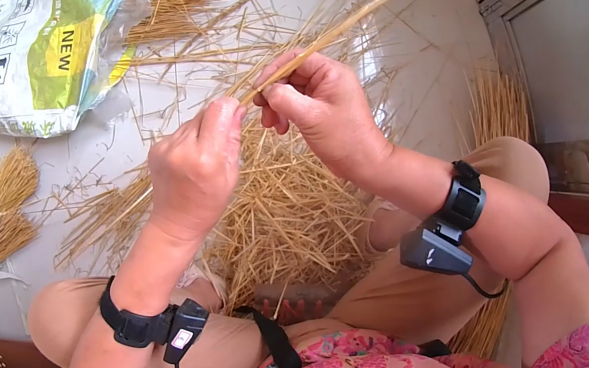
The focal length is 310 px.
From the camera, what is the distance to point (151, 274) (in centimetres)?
23.7

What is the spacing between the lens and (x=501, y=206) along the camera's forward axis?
9.03 inches

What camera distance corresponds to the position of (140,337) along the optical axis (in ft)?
0.75

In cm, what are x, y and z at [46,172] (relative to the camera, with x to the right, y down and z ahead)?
(-64.5, -4.5, 62.9)

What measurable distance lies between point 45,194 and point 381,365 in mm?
840

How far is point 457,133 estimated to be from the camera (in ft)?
2.39

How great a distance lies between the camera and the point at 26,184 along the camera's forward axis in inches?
22.76

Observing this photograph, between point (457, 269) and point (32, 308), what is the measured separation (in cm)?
45.9

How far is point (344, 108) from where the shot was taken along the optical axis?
0.23m

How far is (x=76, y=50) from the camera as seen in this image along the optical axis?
21.80 inches

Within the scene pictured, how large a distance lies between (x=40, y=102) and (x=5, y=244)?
401 millimetres

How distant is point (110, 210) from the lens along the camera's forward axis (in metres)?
0.65

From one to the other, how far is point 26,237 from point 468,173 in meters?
0.92

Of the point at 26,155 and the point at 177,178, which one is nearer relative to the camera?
the point at 177,178

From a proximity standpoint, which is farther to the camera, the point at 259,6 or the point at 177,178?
the point at 259,6

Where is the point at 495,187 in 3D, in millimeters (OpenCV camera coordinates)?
(181, -1, 236)

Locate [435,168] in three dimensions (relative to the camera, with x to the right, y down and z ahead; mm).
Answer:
(118, -14, 240)

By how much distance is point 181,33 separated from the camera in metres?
0.65

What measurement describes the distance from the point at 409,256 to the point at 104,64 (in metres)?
0.71

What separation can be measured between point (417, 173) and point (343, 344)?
24.5 cm
